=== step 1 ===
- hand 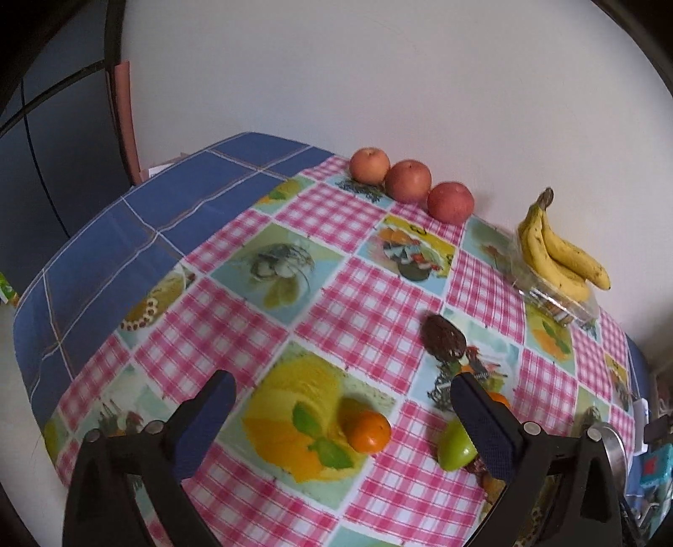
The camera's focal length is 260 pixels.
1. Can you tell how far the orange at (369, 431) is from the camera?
Measured from the camera, the orange at (369, 431) is 171 mm away.
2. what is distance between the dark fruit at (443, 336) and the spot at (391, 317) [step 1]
Measured point to point, the dark fruit at (443, 336) and the spot at (391, 317) are 60 mm apart.
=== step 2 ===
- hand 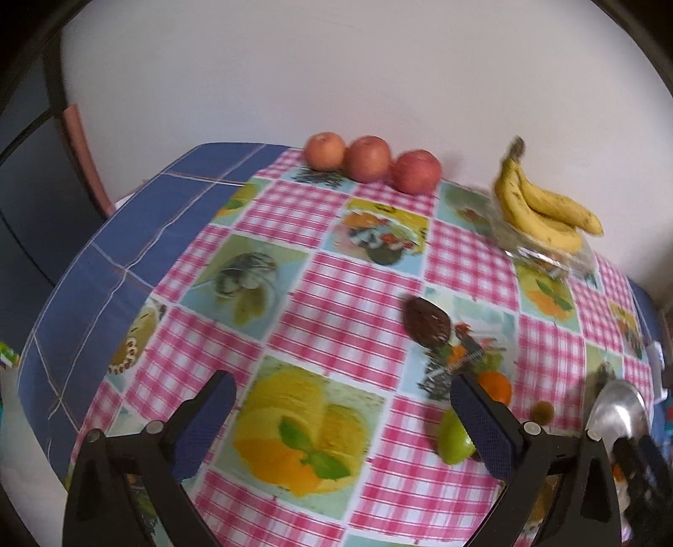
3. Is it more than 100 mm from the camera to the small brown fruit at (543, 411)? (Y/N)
Y
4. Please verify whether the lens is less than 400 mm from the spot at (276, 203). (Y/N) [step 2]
Y
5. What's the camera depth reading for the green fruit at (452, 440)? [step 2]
Along the camera's viewing axis, the green fruit at (452, 440) is 159 mm out.
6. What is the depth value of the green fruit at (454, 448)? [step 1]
Judging by eye, the green fruit at (454, 448) is 167 mm from the camera.
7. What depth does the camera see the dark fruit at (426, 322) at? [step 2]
From where the picture was taken, the dark fruit at (426, 322) is about 213 mm away.
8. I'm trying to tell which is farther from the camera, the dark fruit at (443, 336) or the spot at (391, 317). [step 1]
For the dark fruit at (443, 336) versus the spot at (391, 317), the deeper object is the spot at (391, 317).
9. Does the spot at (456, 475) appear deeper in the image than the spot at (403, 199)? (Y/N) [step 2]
N
